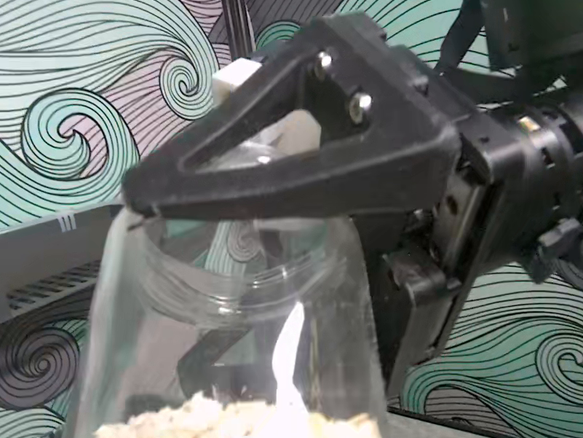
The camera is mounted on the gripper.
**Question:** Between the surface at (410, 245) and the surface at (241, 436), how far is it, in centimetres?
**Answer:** 9

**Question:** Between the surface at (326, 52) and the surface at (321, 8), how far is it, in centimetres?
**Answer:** 69

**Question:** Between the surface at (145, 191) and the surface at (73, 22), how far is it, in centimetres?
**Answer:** 64

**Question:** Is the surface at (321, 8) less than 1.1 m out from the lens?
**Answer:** yes

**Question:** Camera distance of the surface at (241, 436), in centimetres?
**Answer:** 10

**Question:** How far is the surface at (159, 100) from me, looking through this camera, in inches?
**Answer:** 30

